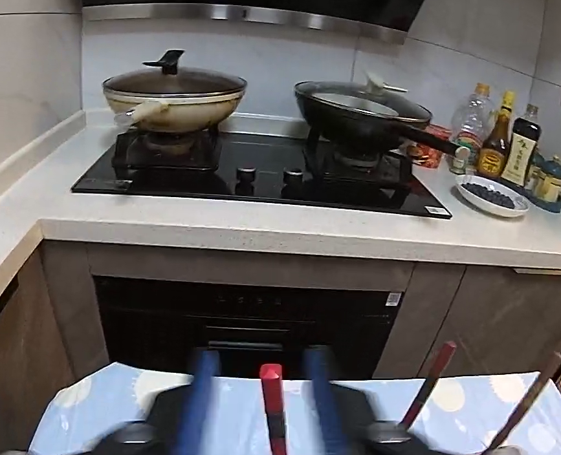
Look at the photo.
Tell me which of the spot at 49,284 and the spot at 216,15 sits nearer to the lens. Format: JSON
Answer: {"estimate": "spot at 49,284"}
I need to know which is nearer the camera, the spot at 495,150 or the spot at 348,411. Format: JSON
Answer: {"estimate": "spot at 348,411"}
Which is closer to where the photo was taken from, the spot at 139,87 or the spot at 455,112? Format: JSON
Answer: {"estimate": "spot at 139,87"}
